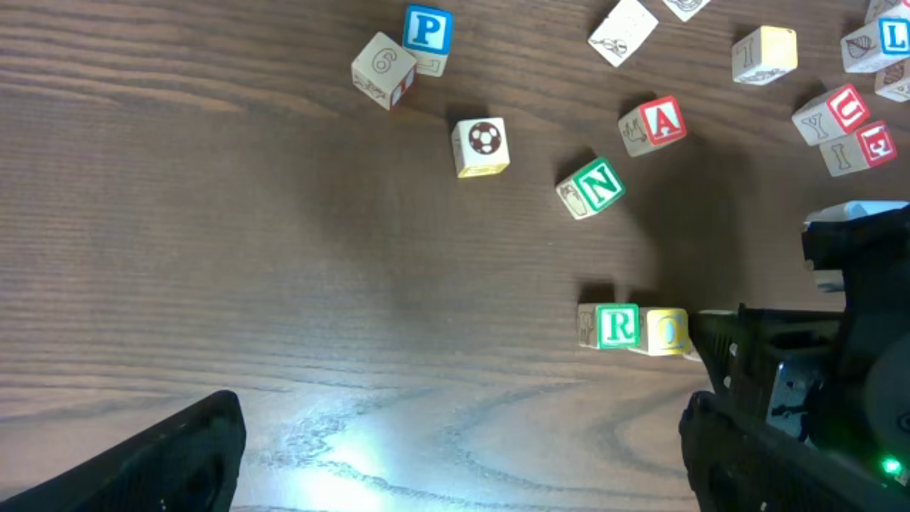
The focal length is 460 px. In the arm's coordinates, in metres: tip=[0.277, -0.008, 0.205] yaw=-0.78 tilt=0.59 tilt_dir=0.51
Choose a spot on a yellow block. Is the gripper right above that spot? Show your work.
Yellow block: at (664, 332)
Where the gripper would land: (396, 340)
Offset right in the picture ≈ 0.175 m
Offset up in the picture ≈ 0.008 m
Picture right, in the arm's axes = (cos(yaw), sin(yaw)) = (cos(-0.78), sin(-0.78)) = (0.711, -0.703)
Picture up, in the arm's axes = (-sin(yaw), cos(yaw)) = (0.703, 0.711)
Move = offset right × picture right + offset up × picture up = 0.175 × (0.711, -0.703) + 0.008 × (0.703, 0.711) = (0.130, -0.117) m
Target = tip + move = (0.277, -0.008) + (0.130, -0.117) = (0.407, -0.125) m
Length of the move = √(0.130² + (-0.117)²) = 0.175 m
Lined up (within 0.02 m)? 0.175 ≥ 0.02, so no
